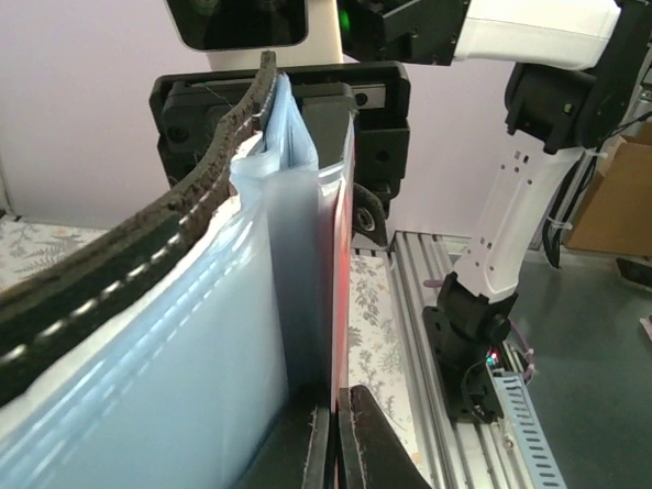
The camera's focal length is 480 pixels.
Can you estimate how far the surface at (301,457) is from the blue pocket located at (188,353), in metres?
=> About 0.021 m.
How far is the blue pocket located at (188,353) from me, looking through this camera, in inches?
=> Close to 2.5 in.
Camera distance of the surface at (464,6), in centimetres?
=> Around 26.7 cm.
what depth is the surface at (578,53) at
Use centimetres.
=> Around 36.5 cm.
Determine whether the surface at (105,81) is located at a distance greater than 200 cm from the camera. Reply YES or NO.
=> NO
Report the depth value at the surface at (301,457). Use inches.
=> The surface at (301,457) sits about 2.5 in away.
